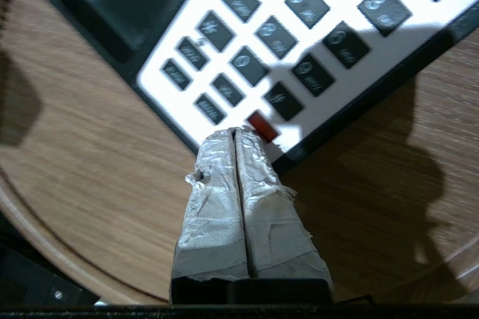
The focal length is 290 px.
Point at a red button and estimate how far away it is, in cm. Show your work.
Location: (263, 128)
Opposite edges: (251, 115), (273, 139)
Span in pixels = sqrt((273 - 251)^2 + (139 - 115)^2) = 33 px
Physical span: about 1.4 cm
Depth = focal length * physical span / span in pixels = 290 * 1.4 / 33 = 12.3 cm
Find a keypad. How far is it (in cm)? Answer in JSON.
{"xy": [382, 8], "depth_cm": 9.4}
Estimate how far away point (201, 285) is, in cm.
7.0
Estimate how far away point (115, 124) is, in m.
0.181
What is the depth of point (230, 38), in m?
0.115
